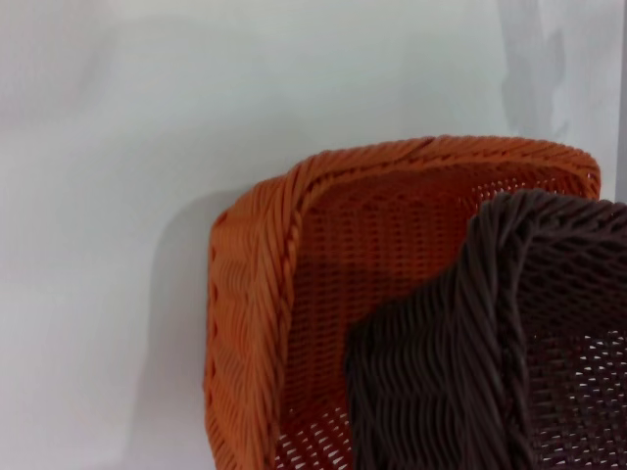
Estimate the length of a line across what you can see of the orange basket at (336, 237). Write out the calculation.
Actual size ~ 19.6 cm
Opposite edges: (207, 428), (472, 137)
Size in the image = sqrt((472 - 207)**2 + (428 - 137)**2) = 394 px
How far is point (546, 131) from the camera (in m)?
0.51
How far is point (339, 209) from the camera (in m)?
0.35
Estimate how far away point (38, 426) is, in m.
0.27
